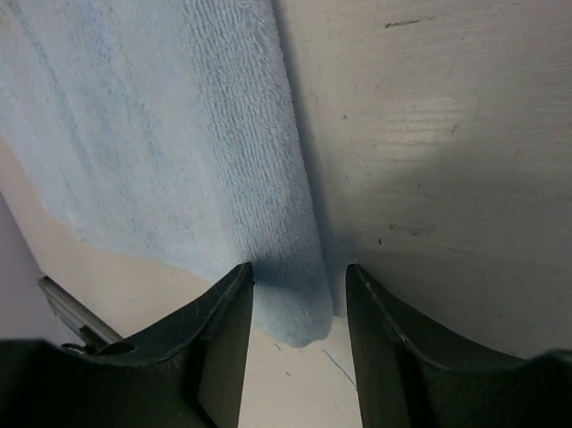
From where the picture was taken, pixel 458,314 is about 12.4 cm away.
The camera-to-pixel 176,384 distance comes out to 6.1 cm.
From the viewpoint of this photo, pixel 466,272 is 11.6 cm away.
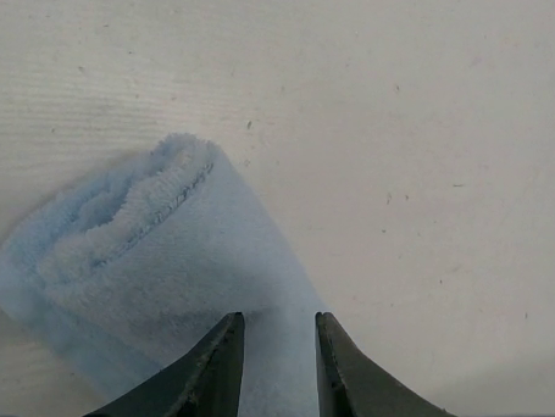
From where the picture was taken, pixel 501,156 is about 33.9 cm away.
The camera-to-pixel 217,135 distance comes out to 23.1 cm.
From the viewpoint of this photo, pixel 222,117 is 23.2 cm away.
